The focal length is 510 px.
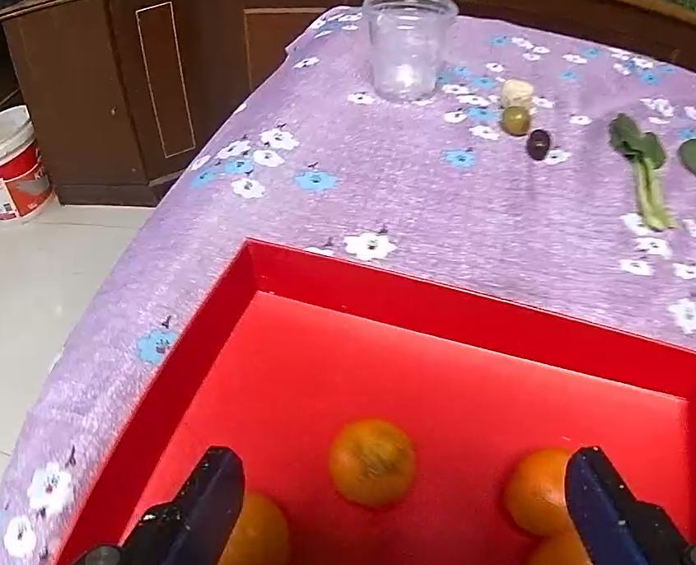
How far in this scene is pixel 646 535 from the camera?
0.224 ft

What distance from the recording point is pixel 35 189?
1517mm

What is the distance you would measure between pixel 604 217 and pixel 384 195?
14.8 cm

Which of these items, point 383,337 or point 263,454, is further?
point 383,337

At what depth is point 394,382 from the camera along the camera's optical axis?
8.69 inches

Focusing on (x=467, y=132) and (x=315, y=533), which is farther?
(x=467, y=132)

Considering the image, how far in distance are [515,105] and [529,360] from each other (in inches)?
10.14

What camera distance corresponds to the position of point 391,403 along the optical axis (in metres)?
0.21

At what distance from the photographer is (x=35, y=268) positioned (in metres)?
1.38

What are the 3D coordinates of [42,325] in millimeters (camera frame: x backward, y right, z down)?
(-1222, -855, 103)

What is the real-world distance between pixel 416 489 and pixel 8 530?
0.17 metres

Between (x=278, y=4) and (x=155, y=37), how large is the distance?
35.0 centimetres

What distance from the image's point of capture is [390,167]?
34.0 cm

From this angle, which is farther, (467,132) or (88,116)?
(88,116)

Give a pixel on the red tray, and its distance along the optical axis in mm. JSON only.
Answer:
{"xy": [474, 315], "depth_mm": 221}

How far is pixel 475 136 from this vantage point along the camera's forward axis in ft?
1.21

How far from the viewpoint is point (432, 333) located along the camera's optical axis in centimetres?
23.6

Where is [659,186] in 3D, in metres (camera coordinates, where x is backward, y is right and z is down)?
(-0.334, 0.238, -0.079)
